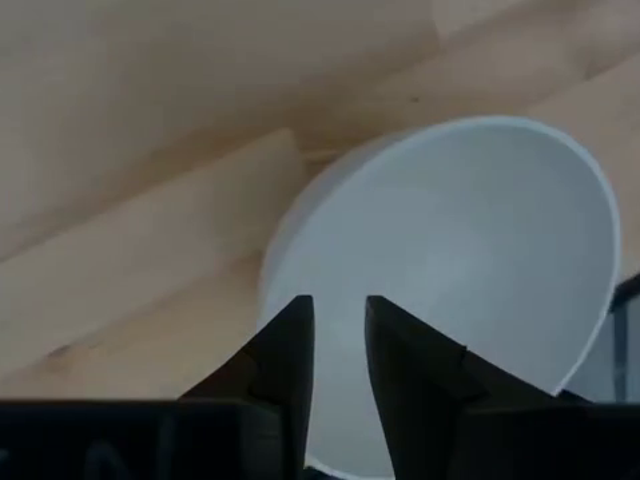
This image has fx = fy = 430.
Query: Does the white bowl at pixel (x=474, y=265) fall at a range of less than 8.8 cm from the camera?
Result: no
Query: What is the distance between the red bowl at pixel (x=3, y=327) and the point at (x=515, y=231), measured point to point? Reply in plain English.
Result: I can't tell, because I don't see any red bowl.
